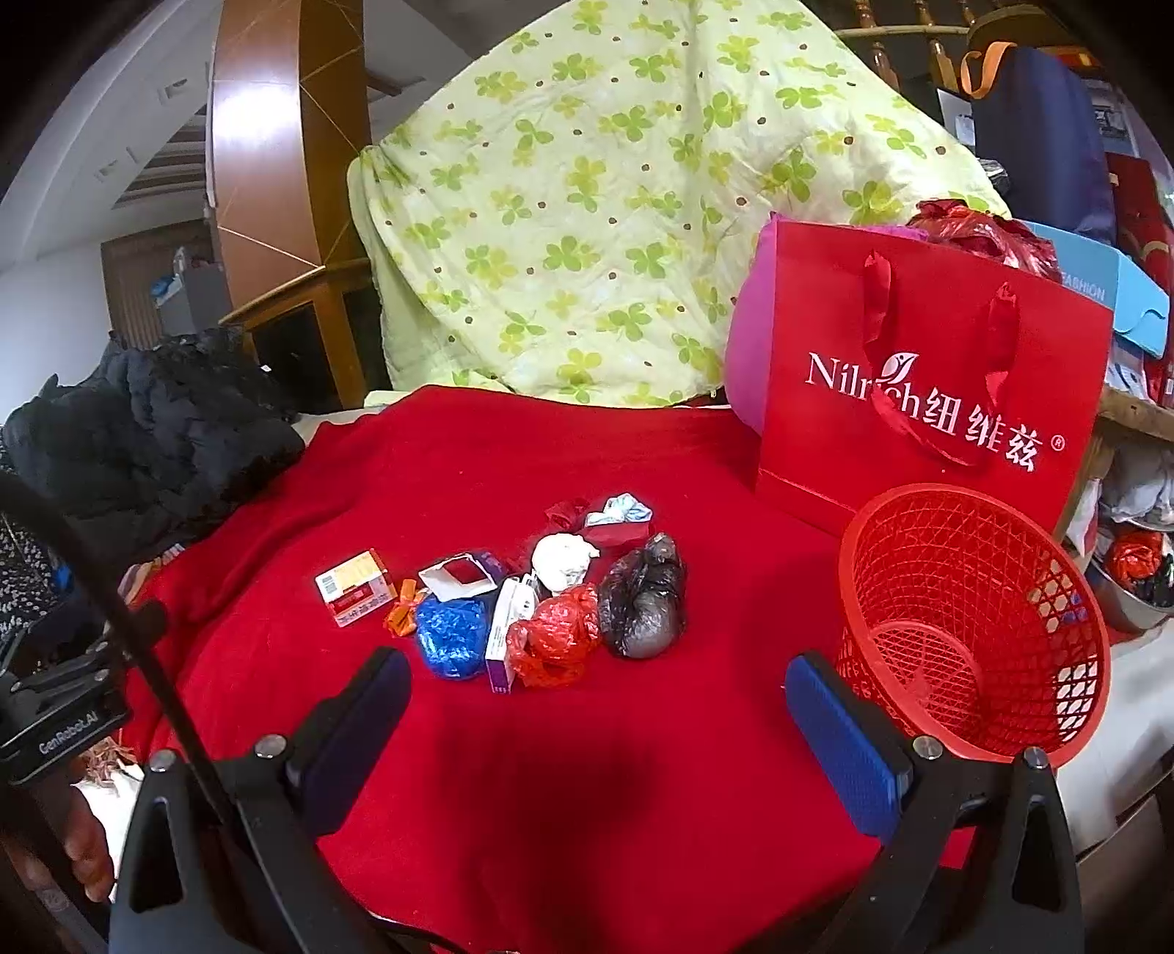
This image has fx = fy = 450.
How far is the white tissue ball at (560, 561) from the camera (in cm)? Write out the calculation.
True size: about 5.9 cm
Endpoints: (542, 584), (581, 536)
Apparent size = sqrt((581 - 542)^2 + (584 - 536)^2) = 62 px
Depth = focal length * true size / apparent size = 450 * 5.9 / 62 = 42.8 cm
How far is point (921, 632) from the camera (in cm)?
32.4
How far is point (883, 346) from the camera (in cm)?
34.5
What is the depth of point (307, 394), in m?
1.031
